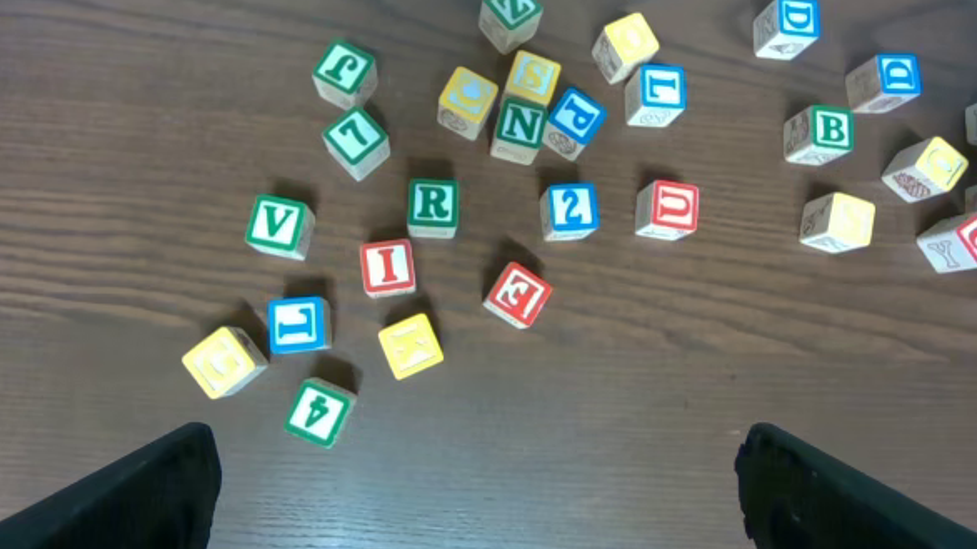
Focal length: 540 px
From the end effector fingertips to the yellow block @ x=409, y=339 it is 22 centimeters.
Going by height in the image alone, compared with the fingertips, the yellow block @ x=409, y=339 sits higher.
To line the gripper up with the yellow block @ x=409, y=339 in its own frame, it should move 4 centimeters to the left and 11 centimeters down.
